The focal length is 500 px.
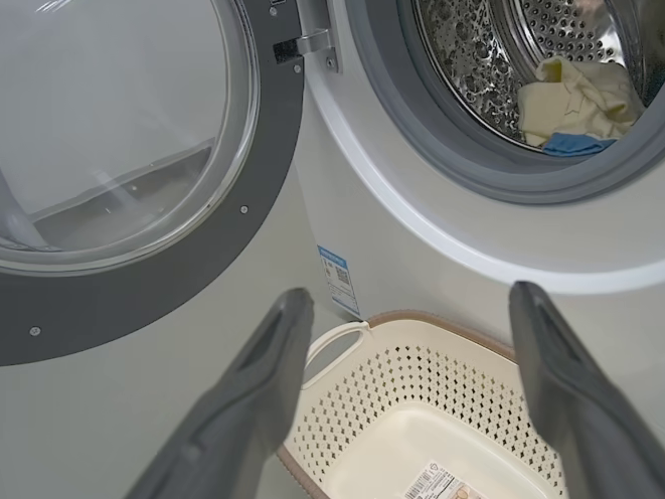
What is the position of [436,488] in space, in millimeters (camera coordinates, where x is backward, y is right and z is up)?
(-532, 112, -258)

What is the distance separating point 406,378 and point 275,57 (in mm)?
392

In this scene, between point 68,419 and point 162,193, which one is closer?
point 162,193

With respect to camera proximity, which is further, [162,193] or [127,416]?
[127,416]

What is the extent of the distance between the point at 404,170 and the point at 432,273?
117 millimetres

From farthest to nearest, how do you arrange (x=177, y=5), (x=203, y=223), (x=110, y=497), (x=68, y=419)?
(x=68, y=419) → (x=110, y=497) → (x=203, y=223) → (x=177, y=5)

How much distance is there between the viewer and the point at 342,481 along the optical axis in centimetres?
56.4

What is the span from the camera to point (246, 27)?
1.493 ft

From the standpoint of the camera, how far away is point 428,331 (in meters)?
0.563

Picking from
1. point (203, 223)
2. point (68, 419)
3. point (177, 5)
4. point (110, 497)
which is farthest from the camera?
point (68, 419)

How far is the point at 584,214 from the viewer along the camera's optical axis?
0.372 m

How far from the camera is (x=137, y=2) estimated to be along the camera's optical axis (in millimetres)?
414

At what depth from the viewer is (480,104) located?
51.9 centimetres

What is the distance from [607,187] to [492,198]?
0.375 ft

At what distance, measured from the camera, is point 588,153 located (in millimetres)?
391

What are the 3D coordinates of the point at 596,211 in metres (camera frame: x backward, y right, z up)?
(-0.361, 0.205, 0.029)

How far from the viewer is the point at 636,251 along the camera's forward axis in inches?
13.66

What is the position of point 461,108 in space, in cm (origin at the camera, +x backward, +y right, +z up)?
(-49.6, 13.2, 14.7)

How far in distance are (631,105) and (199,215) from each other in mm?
457

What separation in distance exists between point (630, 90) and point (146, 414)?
2.421 ft

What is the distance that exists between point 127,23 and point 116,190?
0.139 metres

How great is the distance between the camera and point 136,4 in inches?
16.31

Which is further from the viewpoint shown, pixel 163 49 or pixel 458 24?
pixel 458 24
